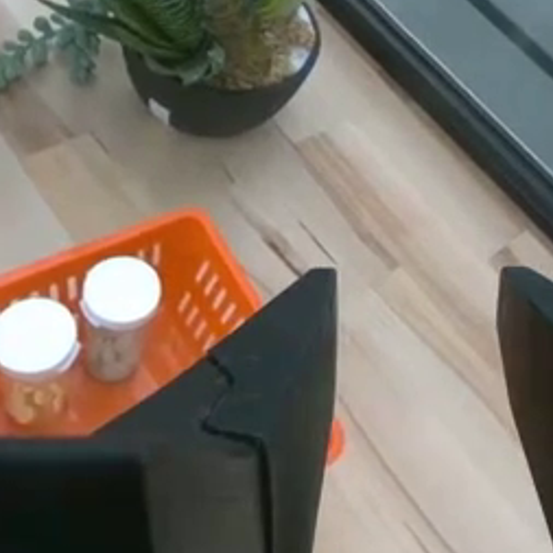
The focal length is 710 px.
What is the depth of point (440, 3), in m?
2.092
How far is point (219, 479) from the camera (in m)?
0.047
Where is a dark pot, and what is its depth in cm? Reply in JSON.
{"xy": [206, 112], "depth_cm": 34.9}
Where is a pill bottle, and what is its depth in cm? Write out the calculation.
Pixel: (119, 302)
Edges: (82, 313), (147, 324)
Size in the image = √((147 - 82)² + (324 - 313)²) = 66 px
True size ≈ 2.2 cm
Distance = focal length × true size / size in the image = 710 × 2.2 / 66 = 23.7 cm
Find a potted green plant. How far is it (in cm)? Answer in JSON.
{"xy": [197, 1], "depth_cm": 30.7}
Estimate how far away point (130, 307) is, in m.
0.247
